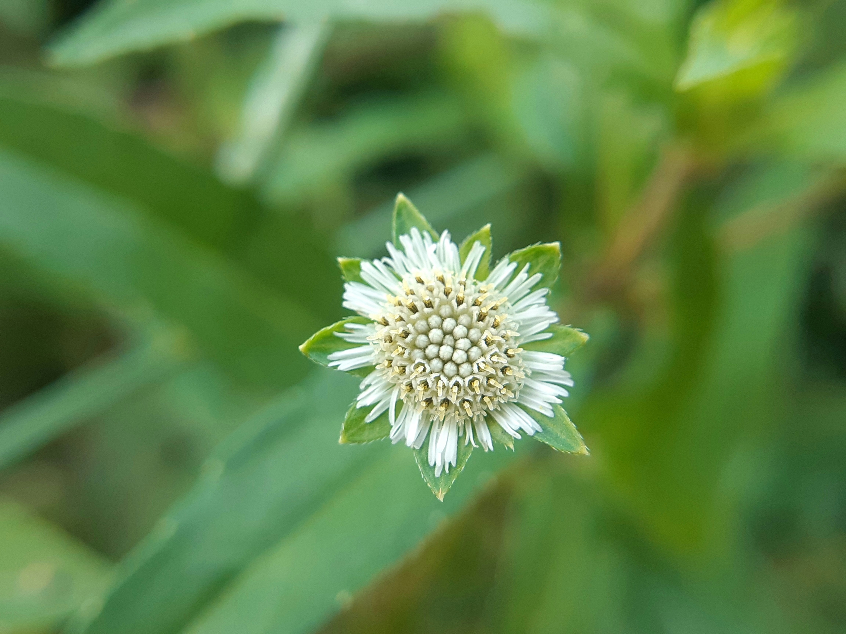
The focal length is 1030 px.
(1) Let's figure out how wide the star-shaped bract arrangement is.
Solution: Roughly 0.012 meters.
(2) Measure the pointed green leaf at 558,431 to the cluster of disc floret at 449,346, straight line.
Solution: Roughly 0.005 meters.
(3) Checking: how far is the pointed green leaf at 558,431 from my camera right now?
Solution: Roughly 0.038 meters.
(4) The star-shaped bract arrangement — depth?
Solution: Roughly 0.040 meters.
